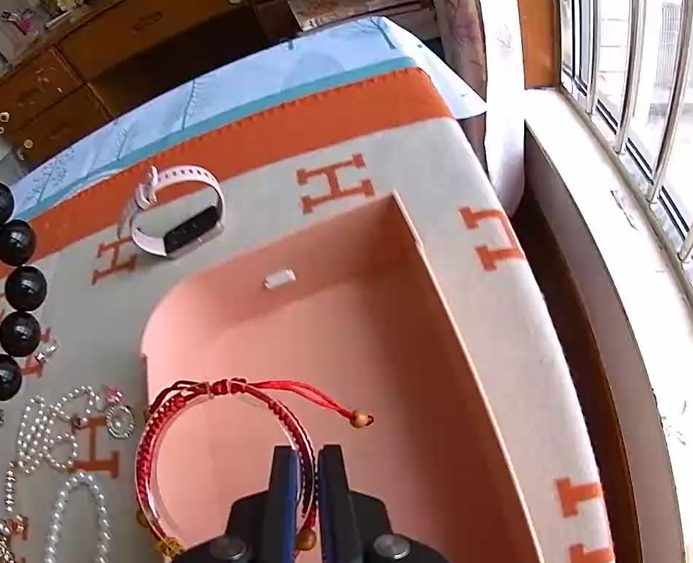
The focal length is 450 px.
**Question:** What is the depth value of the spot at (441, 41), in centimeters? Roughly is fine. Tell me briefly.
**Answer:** The range from the camera to the spot at (441, 41) is 73 cm.

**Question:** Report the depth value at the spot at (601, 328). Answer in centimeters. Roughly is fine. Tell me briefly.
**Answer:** The distance from the camera to the spot at (601, 328) is 66 cm.

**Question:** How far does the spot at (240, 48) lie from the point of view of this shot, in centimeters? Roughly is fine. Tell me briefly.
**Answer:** The spot at (240, 48) appears at a camera distance of 110 cm.

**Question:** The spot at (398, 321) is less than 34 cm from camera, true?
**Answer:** Yes.

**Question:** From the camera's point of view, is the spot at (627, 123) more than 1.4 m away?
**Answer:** No.

